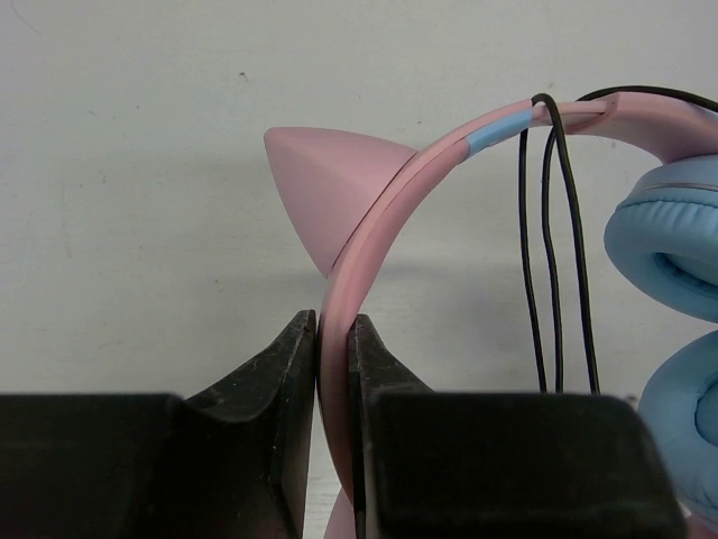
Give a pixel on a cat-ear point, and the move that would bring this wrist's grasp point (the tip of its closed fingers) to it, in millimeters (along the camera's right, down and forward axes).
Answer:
(320,185), offset (-3, -42, -22)

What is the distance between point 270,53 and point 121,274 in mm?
218

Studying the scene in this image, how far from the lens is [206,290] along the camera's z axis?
33.2 centimetres

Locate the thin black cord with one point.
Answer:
[550, 248]

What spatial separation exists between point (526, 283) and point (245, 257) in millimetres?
219

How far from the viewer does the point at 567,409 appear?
0.034 m

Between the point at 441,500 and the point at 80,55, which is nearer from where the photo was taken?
the point at 441,500

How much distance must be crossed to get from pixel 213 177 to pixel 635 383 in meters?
0.366

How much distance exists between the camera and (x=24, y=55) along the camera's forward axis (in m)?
0.358

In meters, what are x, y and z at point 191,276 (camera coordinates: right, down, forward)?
(-0.121, 0.002, 0.333)

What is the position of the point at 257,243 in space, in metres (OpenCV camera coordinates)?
(-0.072, -0.024, 0.341)

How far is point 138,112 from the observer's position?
1.162ft

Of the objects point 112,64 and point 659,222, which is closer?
point 659,222

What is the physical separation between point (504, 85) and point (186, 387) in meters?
0.355

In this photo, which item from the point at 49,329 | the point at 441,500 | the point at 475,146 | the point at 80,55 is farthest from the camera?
the point at 80,55

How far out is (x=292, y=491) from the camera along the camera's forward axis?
8.6 centimetres

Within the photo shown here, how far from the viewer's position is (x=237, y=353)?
1.067 ft

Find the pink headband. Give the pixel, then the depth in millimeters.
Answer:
(449,147), 127 millimeters

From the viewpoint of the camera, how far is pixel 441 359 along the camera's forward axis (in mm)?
332

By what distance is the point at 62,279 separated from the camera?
1.077ft
